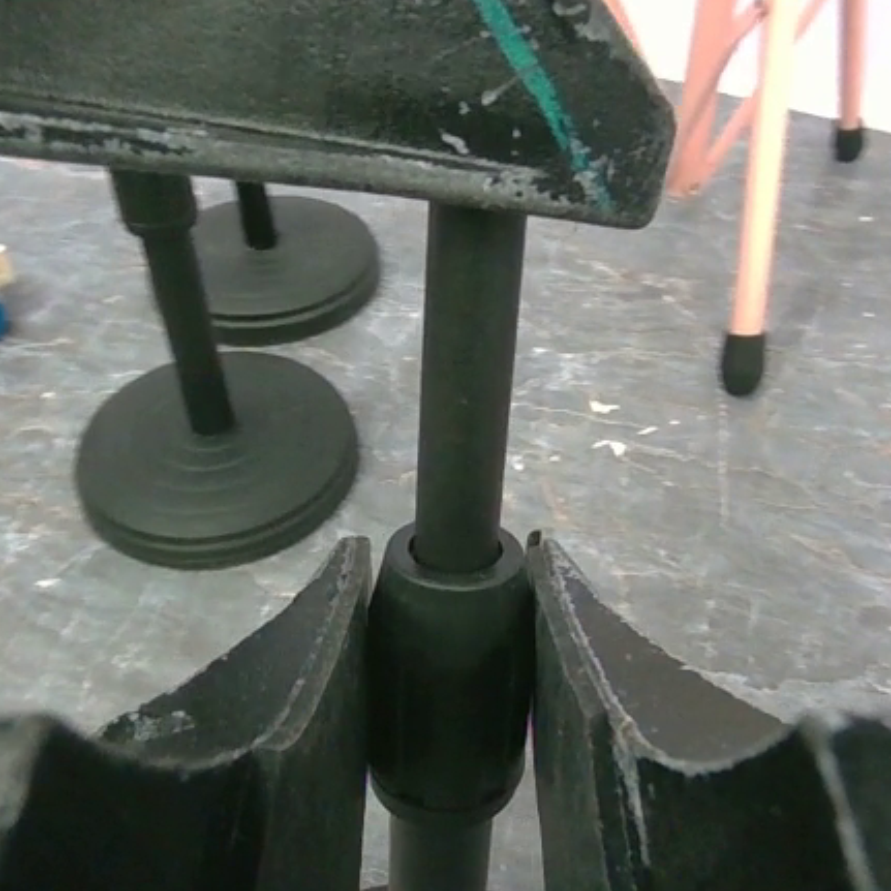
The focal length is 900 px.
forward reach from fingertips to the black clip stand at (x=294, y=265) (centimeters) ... 26
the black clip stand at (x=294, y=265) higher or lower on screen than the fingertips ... higher
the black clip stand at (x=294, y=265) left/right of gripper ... left
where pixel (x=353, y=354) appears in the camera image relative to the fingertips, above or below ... above
